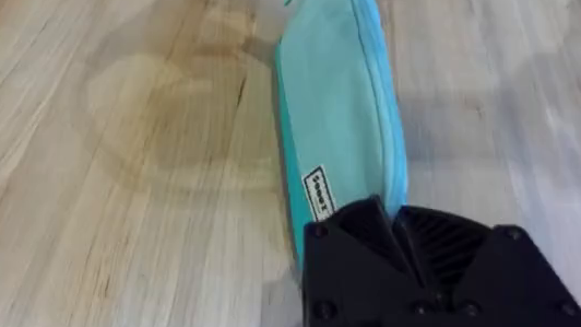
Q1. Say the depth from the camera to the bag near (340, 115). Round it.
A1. Estimated at 0.22 m.

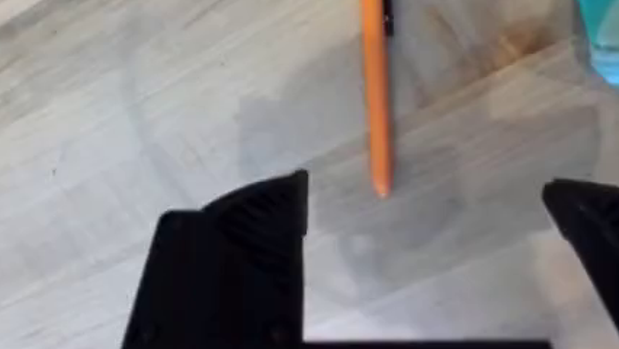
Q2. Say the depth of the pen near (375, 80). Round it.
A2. Estimated at 0.27 m.

